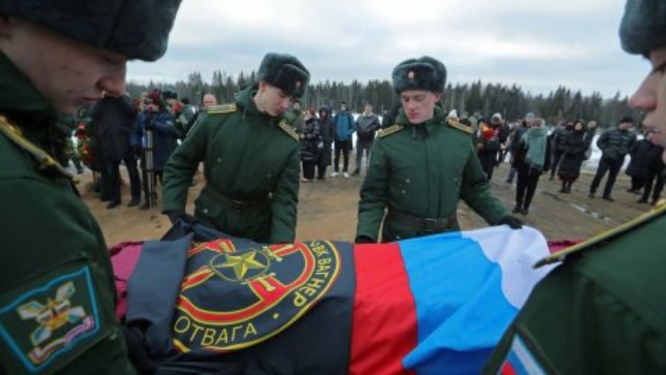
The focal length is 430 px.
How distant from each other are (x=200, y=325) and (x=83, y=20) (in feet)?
4.31

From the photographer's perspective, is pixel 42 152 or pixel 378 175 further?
pixel 378 175

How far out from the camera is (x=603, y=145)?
10.6m

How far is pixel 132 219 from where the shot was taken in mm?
6926

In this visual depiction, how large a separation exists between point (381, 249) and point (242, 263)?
754 millimetres

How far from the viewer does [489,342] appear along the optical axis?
5.63 feet

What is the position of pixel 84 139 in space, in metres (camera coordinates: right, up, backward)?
(-4.77, 0.93, -8.25)

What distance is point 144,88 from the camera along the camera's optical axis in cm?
5138

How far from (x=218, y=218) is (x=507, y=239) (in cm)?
184

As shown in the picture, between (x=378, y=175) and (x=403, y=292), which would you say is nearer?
(x=403, y=292)

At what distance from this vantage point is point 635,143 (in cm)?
1080

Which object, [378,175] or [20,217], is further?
[378,175]

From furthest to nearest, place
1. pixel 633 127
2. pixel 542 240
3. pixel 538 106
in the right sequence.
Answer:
1. pixel 538 106
2. pixel 633 127
3. pixel 542 240

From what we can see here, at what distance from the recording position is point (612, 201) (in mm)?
10562

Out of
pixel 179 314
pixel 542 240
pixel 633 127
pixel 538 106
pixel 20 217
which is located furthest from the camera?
pixel 538 106

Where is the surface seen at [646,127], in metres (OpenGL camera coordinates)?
(0.68, 0.13, -0.93)

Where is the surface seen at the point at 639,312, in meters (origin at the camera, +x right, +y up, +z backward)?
(0.42, -0.17, -0.60)

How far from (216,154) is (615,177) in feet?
36.3

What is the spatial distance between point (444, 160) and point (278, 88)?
3.90 feet

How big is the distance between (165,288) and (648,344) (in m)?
1.80

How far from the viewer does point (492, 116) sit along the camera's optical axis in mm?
11711

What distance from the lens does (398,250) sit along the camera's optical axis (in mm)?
2354

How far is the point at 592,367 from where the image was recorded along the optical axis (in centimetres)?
65
